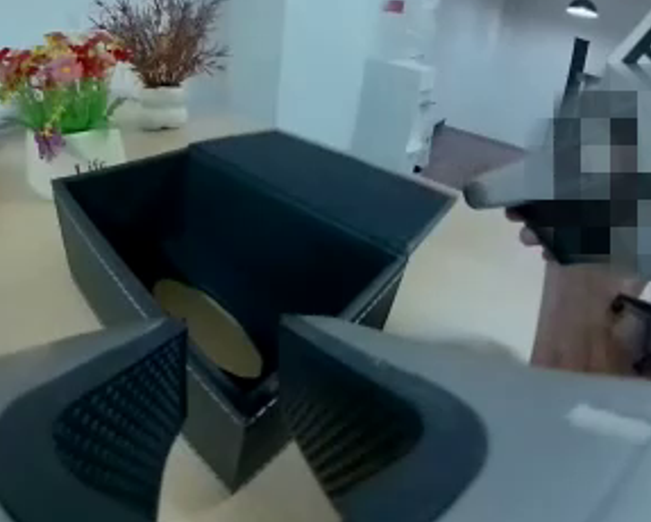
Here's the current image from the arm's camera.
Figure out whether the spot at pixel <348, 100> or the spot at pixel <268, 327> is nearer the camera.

the spot at pixel <268, 327>

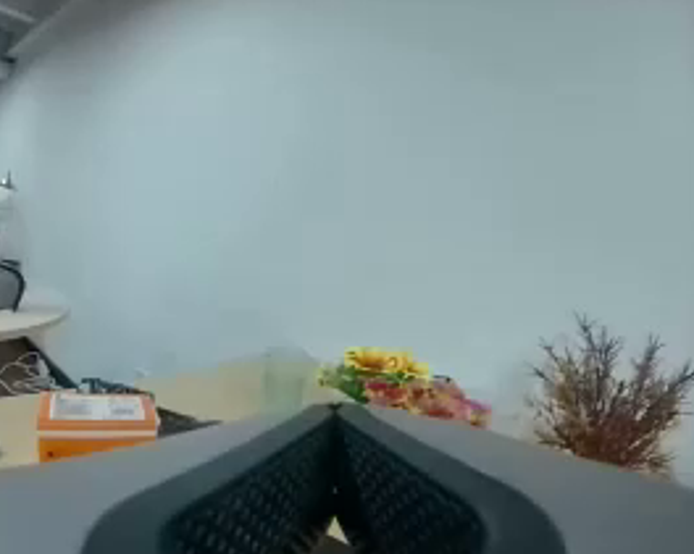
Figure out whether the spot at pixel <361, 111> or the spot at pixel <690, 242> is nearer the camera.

the spot at pixel <690, 242>

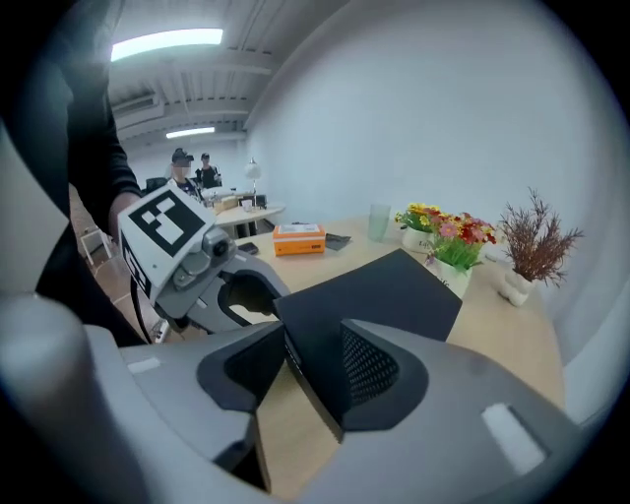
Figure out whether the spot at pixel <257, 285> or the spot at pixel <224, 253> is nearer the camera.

the spot at pixel <224, 253>

